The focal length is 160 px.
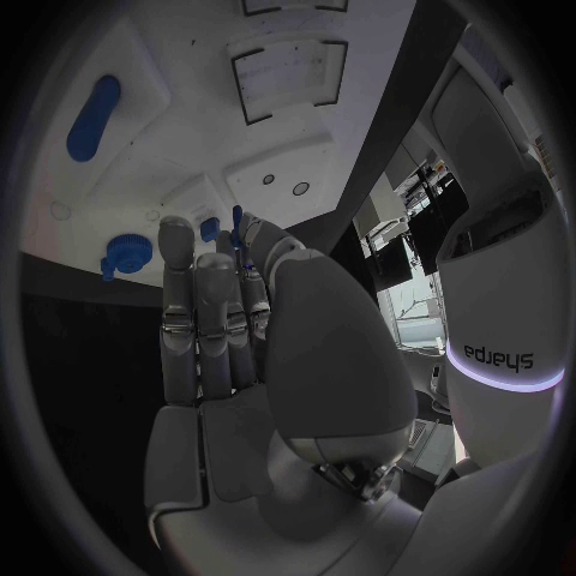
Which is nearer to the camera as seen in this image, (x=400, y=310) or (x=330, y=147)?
(x=330, y=147)

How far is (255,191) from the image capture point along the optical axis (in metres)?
0.166

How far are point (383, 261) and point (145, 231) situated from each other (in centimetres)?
175.5

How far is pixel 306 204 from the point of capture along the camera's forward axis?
0.769ft

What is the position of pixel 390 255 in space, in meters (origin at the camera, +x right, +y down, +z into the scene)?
(1.044, -0.255, 1.375)

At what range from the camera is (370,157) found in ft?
0.594

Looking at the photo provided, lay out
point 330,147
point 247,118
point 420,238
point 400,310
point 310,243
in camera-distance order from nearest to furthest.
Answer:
point 247,118 < point 330,147 < point 310,243 < point 420,238 < point 400,310

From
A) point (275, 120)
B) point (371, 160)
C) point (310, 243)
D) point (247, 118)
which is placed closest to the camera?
point (247, 118)

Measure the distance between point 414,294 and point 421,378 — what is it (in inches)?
138.64

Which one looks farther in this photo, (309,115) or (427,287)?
(427,287)

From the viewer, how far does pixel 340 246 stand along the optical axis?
1370mm

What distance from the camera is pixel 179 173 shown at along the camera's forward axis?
0.351 ft

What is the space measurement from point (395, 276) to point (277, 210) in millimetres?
1556

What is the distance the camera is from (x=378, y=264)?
1.409 meters

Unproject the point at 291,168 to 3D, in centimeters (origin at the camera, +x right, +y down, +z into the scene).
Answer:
(0.7, -9.9, 15.1)

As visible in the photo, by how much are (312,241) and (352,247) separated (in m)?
1.133

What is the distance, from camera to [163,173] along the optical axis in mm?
99

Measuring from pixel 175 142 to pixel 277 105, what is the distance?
7.4 centimetres

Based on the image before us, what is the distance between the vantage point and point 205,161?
11.0 cm

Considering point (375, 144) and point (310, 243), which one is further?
point (310, 243)

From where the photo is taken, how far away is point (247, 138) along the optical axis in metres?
0.108

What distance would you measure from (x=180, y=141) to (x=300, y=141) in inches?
4.02

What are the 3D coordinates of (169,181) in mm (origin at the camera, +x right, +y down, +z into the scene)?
(-100, -74, 109)
